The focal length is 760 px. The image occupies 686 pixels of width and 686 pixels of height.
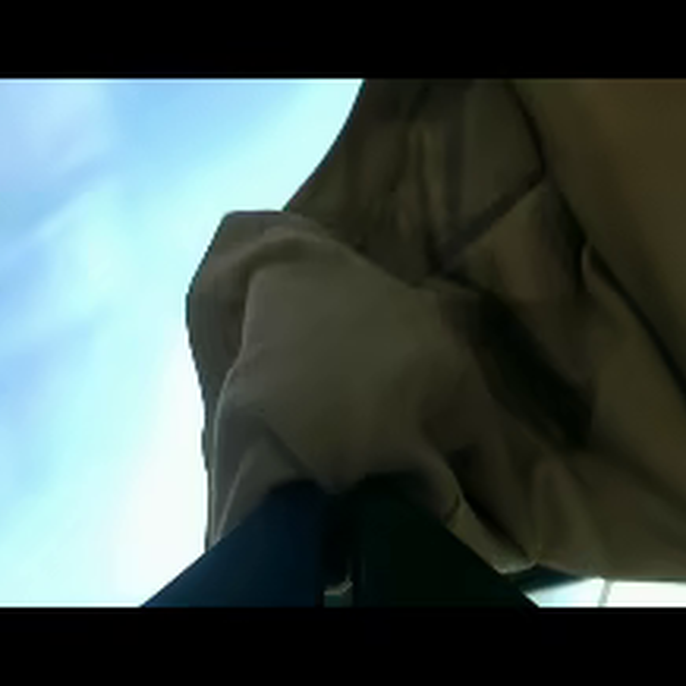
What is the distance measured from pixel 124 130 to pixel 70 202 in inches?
1.80

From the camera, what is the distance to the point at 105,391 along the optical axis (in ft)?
1.179

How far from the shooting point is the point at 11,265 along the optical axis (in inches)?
15.16

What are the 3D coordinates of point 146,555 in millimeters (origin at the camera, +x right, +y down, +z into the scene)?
(-90, 97, 340)

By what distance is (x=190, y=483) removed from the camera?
339 mm

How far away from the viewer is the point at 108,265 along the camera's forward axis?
368 mm

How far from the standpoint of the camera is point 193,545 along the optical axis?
0.334 meters

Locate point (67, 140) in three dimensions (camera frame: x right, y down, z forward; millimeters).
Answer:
(-142, -105, 386)

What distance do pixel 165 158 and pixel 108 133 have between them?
0.124 feet

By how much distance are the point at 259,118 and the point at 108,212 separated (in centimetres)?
8.9

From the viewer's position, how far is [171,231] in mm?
360

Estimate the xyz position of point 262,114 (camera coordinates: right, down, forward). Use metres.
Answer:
(-0.037, -0.107, 0.353)

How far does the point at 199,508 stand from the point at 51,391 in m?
0.100

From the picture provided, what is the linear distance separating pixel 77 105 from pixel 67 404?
15.5cm

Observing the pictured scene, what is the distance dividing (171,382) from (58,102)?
16.5cm

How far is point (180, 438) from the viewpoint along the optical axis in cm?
34.3

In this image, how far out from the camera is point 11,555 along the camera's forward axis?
36.2cm

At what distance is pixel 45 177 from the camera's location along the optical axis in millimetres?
387
